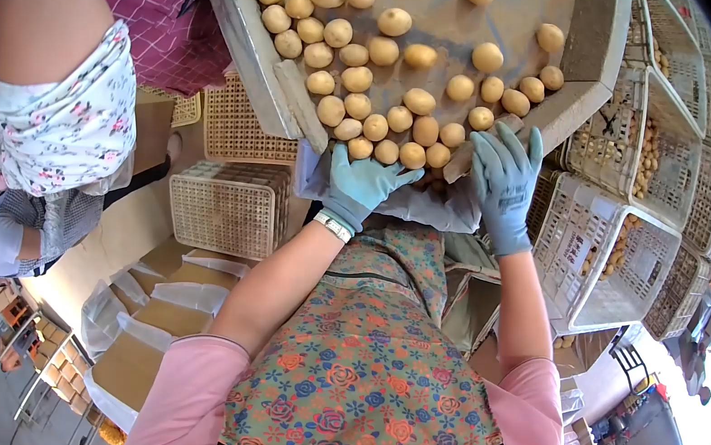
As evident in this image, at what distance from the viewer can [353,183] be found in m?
0.45

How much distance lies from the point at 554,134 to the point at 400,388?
390 mm

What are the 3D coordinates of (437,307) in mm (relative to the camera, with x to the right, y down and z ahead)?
(175, 177, 556)

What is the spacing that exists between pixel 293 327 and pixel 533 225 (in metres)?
0.84

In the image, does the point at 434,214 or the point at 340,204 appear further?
the point at 434,214

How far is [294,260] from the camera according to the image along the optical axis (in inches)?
15.33

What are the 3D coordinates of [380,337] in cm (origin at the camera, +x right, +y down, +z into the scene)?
(3.0, 13.1, 30.2)

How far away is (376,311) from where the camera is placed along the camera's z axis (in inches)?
14.38

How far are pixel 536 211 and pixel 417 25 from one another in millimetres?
728

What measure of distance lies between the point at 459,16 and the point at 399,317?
0.46 meters

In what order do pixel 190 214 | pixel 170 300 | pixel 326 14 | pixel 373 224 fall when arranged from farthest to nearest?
1. pixel 190 214
2. pixel 170 300
3. pixel 373 224
4. pixel 326 14

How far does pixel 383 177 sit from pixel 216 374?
0.38 meters

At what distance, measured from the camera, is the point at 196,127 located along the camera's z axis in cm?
118.7

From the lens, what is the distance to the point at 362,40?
38.0cm

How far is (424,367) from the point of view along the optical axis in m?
0.27

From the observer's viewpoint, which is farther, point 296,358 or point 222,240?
point 222,240

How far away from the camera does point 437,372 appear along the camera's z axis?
264mm

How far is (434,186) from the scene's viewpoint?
2.921 ft

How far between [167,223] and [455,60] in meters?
1.67

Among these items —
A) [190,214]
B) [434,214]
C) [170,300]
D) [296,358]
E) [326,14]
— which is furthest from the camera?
[190,214]

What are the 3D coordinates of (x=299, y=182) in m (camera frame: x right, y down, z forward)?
(-0.123, -0.089, 0.612)

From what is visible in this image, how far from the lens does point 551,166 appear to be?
0.72 m

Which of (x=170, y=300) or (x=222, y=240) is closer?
(x=170, y=300)
